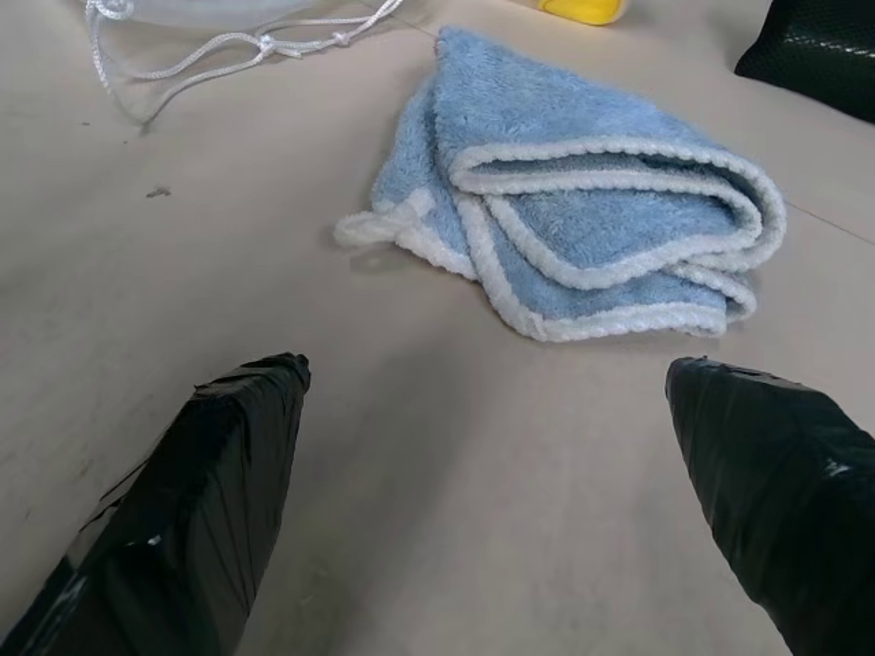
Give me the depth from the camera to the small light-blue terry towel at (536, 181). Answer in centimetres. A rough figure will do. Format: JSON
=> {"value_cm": 20}
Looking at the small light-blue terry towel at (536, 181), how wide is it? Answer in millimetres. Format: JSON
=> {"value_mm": 158}
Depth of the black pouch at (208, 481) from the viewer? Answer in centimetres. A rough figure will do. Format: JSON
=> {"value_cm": 6}
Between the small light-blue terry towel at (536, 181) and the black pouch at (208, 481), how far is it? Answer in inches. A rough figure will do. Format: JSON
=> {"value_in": 7}
